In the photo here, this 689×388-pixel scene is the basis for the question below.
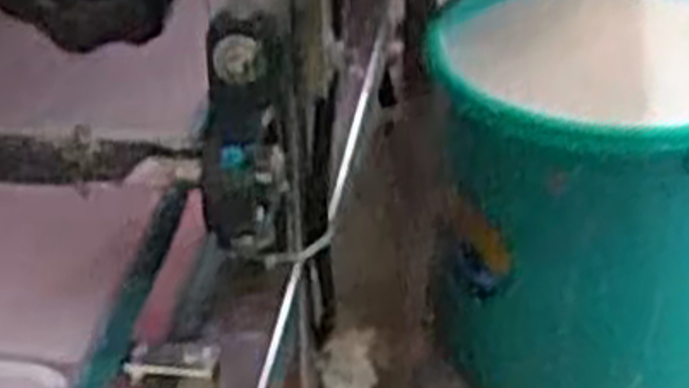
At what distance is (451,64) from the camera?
1197 millimetres

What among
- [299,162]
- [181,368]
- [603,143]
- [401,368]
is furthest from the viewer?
[401,368]

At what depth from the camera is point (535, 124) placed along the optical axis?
3.543ft

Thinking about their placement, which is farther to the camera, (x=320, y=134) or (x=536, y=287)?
(x=536, y=287)

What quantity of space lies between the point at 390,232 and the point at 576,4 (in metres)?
0.28

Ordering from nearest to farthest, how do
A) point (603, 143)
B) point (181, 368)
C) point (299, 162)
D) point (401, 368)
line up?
point (181, 368)
point (299, 162)
point (603, 143)
point (401, 368)

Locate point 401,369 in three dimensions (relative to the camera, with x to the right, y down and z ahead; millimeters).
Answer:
(51, 158, 1209)

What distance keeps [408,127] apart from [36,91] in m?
0.46

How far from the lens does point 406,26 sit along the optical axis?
115.5cm

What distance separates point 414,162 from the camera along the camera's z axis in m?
1.24

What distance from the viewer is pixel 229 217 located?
0.63 meters

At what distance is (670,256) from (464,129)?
208mm

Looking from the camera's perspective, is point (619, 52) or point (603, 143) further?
point (619, 52)

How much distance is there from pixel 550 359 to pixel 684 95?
26.9cm

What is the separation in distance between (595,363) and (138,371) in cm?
68.4

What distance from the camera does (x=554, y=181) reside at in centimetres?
106.8

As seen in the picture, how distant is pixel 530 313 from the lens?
3.805 feet

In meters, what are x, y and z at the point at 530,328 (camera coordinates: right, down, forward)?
(0.160, 0.117, 1.171)

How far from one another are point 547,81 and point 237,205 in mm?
654

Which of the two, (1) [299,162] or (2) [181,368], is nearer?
(2) [181,368]

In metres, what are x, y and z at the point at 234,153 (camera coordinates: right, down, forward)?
(-0.049, -0.018, 0.607)

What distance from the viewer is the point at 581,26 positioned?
4.158ft

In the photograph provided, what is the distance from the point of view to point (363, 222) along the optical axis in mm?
1228
